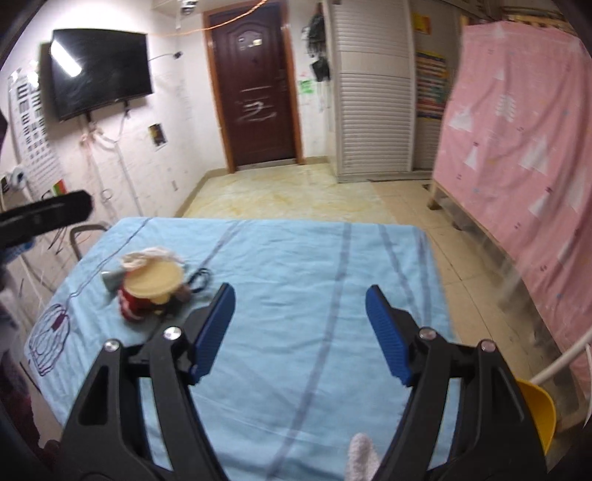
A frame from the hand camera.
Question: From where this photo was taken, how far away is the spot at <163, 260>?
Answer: Around 21.4 centimeters.

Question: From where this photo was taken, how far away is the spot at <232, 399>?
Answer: Around 13.8 centimeters.

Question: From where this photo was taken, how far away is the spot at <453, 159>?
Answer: Around 123.6 centimeters.

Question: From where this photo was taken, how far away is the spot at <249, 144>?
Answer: Around 248.5 centimeters.

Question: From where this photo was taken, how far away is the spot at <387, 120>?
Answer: Around 173.9 centimeters.

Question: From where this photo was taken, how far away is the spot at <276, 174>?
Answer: Around 242.1 centimeters.

